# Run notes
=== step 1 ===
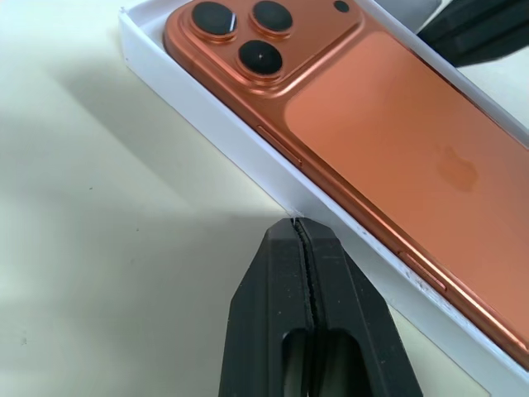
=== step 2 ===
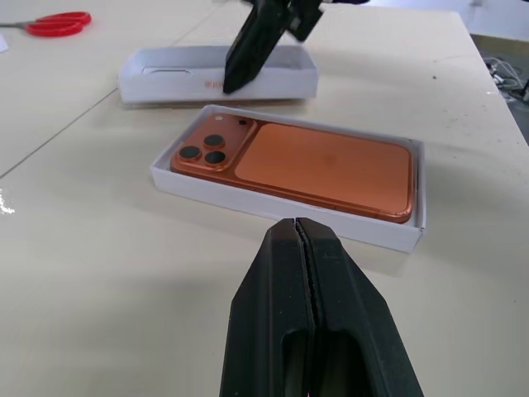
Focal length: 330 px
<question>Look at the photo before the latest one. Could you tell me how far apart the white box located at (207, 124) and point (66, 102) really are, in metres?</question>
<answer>About 0.049 m.</answer>
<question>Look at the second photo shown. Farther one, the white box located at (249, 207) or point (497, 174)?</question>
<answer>Point (497, 174).</answer>
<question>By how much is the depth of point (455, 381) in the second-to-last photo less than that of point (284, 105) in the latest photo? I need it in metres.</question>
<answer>0.213 m.</answer>
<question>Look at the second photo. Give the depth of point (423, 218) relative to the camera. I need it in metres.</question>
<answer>About 0.191 m.</answer>
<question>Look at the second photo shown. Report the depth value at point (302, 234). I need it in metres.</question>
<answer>About 0.080 m.</answer>
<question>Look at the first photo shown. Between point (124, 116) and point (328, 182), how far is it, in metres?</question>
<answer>About 0.072 m.</answer>
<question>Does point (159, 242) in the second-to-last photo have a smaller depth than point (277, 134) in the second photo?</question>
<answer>Yep.</answer>
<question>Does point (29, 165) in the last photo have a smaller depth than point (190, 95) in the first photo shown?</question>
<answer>Nope.</answer>
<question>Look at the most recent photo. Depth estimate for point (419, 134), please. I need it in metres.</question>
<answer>About 0.289 m.</answer>
